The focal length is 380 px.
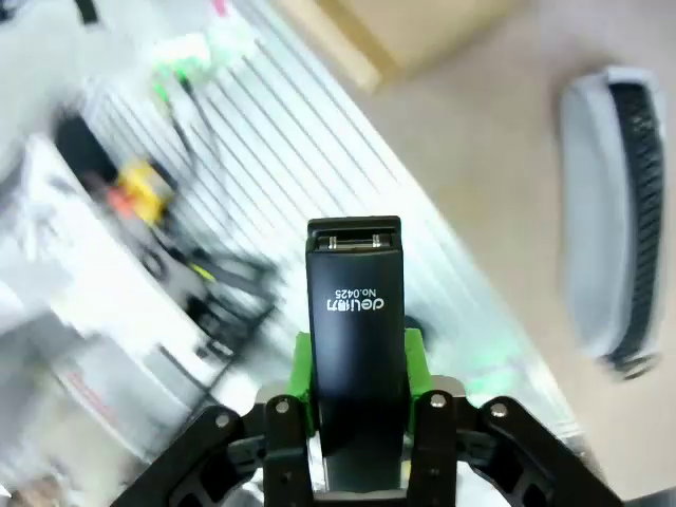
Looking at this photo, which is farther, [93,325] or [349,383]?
[93,325]

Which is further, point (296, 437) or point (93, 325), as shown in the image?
point (93, 325)

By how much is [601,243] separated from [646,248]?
0.038 m

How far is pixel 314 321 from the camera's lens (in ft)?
0.389

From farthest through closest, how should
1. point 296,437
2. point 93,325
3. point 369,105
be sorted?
point 93,325
point 369,105
point 296,437

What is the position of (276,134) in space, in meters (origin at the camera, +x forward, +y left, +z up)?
(0.493, 0.082, 0.171)

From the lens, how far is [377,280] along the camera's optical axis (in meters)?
0.115

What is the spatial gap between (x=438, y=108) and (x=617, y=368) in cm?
24.0

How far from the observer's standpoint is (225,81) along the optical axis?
0.474m

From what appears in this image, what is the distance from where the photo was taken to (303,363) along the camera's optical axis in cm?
13.6

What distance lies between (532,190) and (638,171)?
0.110 meters

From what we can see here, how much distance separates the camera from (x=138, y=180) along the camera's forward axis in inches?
22.54

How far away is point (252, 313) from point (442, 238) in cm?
38.7

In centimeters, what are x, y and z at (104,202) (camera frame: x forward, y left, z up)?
(59.3, 41.5, 10.7)

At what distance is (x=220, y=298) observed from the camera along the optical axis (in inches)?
27.66

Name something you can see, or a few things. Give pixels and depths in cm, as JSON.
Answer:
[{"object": "grey pouch", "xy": [618, 211], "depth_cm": 17.9}, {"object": "black stapler", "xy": [354, 306], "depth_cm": 11.6}]

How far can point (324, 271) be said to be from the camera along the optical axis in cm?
11.6

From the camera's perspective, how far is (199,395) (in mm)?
759
